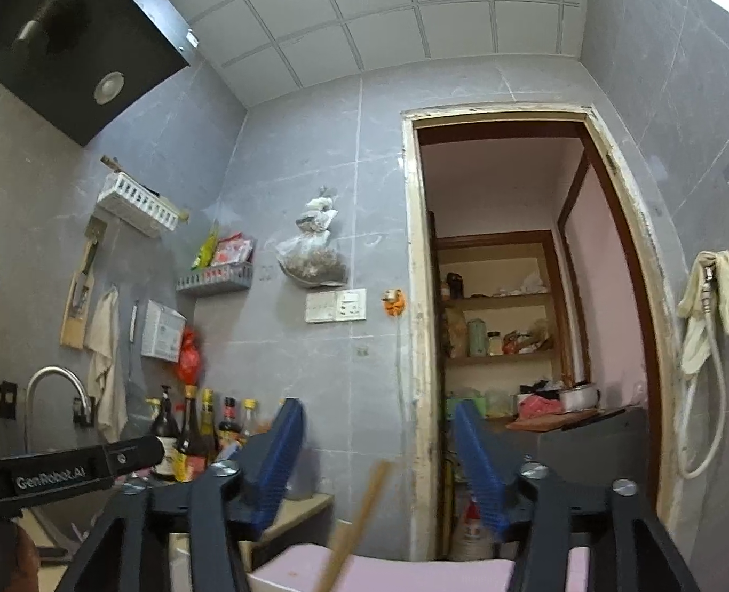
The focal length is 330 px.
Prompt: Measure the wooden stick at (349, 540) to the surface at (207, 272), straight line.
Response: 0.946 meters.

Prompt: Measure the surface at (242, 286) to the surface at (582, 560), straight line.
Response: 1.033 meters.

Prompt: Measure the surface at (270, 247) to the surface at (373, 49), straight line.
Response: 0.937 meters.

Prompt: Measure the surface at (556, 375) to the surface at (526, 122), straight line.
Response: 1.499 meters.

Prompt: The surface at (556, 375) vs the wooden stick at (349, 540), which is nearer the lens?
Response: The wooden stick at (349, 540).

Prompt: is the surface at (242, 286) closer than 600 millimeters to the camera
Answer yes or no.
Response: No.

